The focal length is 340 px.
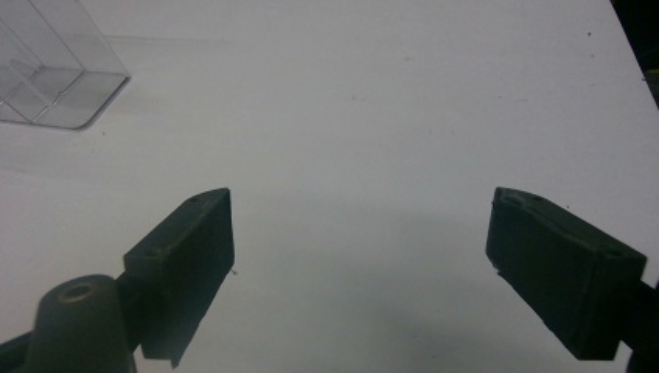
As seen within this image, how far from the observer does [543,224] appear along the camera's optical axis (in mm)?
76

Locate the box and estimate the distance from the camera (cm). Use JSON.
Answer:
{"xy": [53, 76], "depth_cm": 23.7}

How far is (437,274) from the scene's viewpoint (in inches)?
5.81

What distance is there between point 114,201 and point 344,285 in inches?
5.38

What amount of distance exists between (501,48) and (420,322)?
19.7 centimetres

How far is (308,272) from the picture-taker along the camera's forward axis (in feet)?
0.502

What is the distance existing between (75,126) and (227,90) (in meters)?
0.102

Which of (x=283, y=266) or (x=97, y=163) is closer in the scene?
(x=283, y=266)

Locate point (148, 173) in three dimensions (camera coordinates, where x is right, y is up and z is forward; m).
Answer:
(-0.105, 0.008, 0.196)

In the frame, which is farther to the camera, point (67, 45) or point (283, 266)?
point (67, 45)

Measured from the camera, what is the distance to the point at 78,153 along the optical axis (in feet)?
0.694

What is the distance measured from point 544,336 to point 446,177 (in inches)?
3.19

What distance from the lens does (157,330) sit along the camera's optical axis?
66 mm

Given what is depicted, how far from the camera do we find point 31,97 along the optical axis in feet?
0.717

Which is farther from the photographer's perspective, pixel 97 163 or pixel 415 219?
pixel 97 163

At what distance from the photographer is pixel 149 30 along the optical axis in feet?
0.955

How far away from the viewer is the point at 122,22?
306 mm

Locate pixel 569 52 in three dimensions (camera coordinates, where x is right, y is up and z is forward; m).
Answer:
(0.162, 0.091, 0.224)
